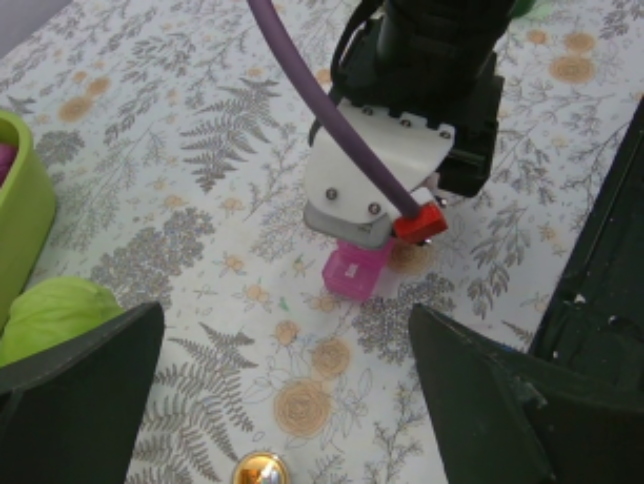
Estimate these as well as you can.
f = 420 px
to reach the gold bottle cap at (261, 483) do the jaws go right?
No.
